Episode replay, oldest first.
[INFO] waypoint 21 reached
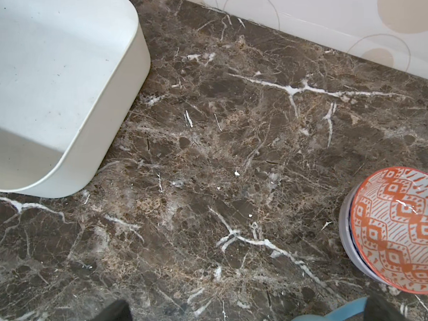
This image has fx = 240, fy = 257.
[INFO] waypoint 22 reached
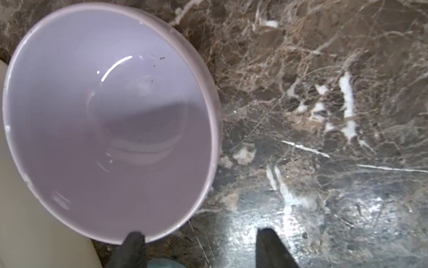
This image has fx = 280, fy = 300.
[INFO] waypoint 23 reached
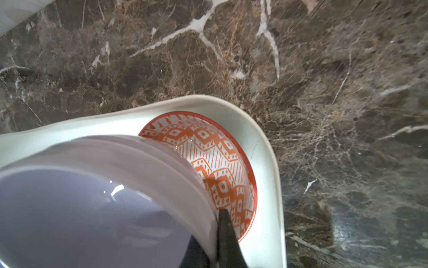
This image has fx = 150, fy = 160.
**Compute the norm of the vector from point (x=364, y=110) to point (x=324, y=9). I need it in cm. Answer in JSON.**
{"answer_cm": 8.6}

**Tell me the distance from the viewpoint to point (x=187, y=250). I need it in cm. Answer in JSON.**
{"answer_cm": 6.4}

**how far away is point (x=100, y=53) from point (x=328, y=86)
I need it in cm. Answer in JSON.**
{"answer_cm": 27.8}

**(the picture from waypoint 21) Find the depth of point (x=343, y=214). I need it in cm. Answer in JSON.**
{"answer_cm": 24.2}

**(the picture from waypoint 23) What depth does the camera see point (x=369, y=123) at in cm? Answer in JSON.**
{"answer_cm": 12.8}

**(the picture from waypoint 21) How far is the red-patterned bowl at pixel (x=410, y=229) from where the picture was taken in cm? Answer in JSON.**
{"answer_cm": 24.7}

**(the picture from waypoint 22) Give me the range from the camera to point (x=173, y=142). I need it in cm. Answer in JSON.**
{"answer_cm": 18.0}

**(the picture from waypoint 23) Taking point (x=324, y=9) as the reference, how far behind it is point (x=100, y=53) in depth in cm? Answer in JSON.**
{"answer_cm": 8.3}

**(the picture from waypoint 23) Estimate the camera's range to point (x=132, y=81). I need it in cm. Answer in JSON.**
{"answer_cm": 19.9}

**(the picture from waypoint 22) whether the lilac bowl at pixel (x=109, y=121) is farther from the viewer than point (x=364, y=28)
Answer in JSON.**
{"answer": true}

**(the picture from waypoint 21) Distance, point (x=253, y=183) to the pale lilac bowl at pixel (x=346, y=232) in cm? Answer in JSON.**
{"answer_cm": 12.9}

